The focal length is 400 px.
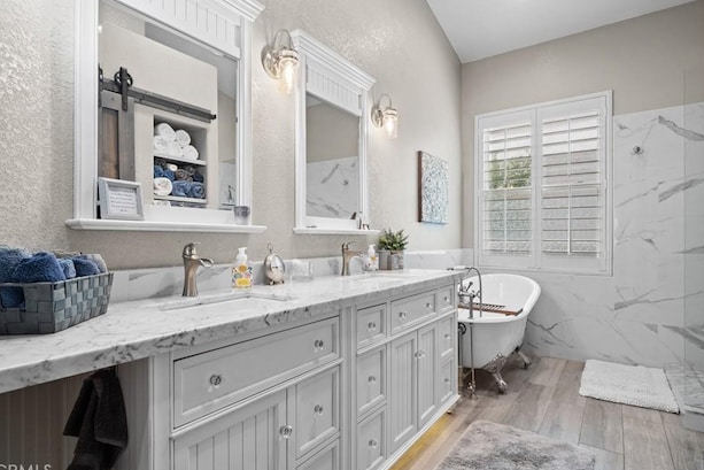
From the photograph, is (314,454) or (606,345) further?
(606,345)

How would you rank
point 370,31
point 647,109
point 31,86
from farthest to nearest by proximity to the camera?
point 647,109
point 370,31
point 31,86

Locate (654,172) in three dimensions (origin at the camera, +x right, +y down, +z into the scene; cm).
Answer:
(254, -52, 339)

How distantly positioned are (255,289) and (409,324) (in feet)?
2.61

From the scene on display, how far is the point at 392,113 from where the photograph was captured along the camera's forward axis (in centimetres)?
288

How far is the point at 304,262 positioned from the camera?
2.10 meters

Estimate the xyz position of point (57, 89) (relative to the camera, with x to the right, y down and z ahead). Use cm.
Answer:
(-91, -45, 122)

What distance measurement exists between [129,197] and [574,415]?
2.79m

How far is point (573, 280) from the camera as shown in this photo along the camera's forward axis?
3.71 m

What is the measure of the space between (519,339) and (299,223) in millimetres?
2063

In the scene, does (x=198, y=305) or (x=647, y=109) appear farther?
(x=647, y=109)

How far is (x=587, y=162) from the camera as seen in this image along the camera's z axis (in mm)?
3661

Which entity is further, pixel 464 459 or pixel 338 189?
pixel 338 189

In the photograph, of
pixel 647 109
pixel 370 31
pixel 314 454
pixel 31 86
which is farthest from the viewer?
pixel 647 109

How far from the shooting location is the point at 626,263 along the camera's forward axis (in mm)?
3497

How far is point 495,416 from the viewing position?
2516 millimetres

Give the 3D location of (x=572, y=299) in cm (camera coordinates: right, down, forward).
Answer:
(204, 60, 372)

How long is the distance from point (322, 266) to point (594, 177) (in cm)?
279

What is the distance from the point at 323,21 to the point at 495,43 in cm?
240

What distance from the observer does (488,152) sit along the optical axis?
4.22 metres

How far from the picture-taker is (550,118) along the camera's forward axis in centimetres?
384

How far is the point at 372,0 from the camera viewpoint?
9.34 ft

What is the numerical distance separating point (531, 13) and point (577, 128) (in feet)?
3.66
